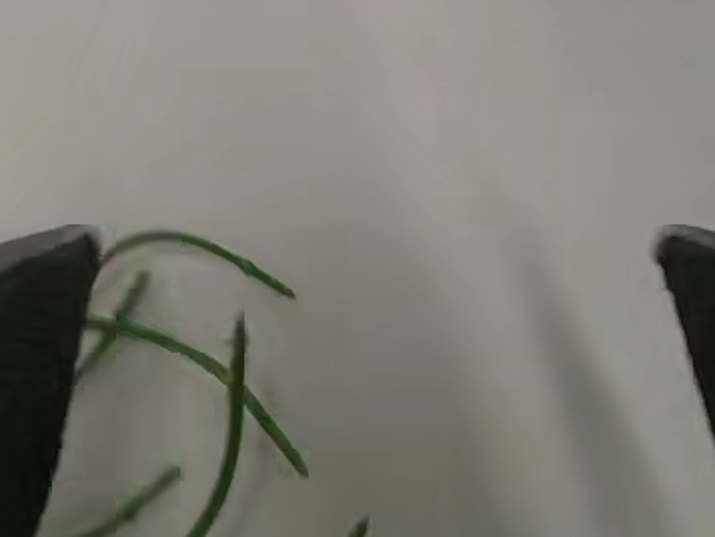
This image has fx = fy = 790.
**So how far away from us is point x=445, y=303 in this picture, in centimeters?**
~17.1 centimeters

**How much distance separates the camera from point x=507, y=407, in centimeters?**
~16.3 centimeters

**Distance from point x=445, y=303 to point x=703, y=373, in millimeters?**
~80 millimeters

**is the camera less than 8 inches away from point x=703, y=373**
Yes

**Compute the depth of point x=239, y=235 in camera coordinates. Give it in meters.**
~0.162 meters

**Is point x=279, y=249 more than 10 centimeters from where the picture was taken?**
Yes

